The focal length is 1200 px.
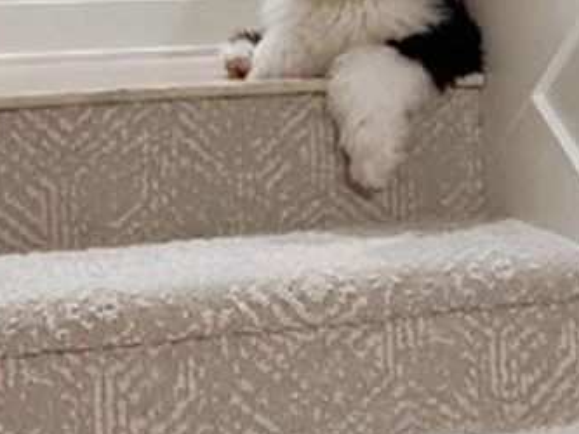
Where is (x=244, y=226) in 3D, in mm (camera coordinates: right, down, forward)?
(-68, 14, 1811)

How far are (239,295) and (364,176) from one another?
43 centimetres

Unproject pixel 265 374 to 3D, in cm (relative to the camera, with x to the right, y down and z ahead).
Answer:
(-3, 19, 148)

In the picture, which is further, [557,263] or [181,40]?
[181,40]

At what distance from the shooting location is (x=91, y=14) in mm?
3288

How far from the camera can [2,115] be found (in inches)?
67.7

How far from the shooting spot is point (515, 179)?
1834mm

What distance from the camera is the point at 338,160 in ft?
6.08

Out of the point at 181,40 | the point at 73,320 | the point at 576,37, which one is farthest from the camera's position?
the point at 181,40

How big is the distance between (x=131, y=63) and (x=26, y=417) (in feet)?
5.38

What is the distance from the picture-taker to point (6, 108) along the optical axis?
5.64ft

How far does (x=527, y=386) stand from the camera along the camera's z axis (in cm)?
158

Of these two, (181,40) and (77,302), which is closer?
(77,302)

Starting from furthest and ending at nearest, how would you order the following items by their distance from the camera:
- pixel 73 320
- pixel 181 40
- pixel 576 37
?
1. pixel 181 40
2. pixel 576 37
3. pixel 73 320

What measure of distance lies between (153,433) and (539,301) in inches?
20.9

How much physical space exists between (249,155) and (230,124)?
56mm

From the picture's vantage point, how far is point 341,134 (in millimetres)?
1820

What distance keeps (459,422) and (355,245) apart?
0.27 m

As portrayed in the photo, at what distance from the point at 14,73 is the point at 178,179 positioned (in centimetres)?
98

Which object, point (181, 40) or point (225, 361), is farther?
point (181, 40)

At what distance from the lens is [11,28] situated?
3.22 meters

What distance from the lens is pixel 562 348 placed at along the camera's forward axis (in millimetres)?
1600

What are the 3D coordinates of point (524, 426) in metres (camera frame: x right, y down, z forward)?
(0.30, 0.27, 1.56)
